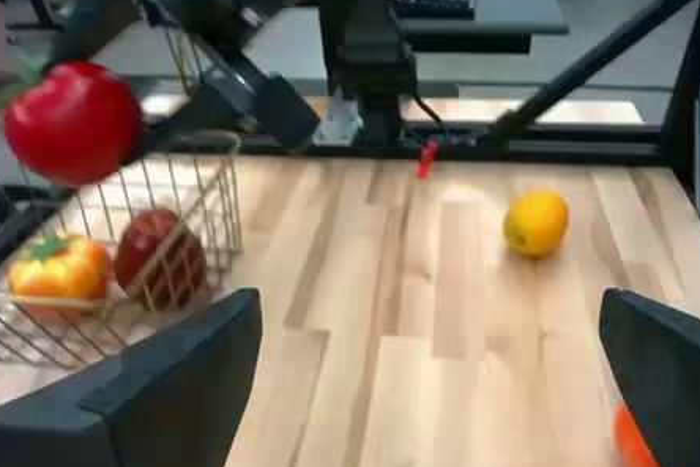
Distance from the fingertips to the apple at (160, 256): 12 inches.
